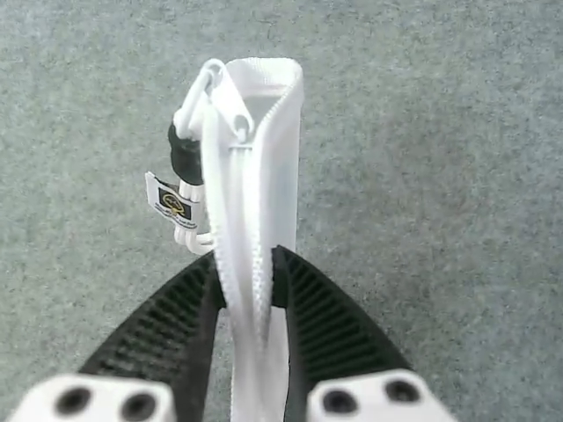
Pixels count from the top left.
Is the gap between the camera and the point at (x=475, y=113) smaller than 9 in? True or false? False
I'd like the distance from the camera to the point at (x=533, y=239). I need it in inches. Around 11.1 in
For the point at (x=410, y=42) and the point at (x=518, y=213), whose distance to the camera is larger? The point at (x=410, y=42)
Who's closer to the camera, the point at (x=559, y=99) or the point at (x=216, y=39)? The point at (x=559, y=99)
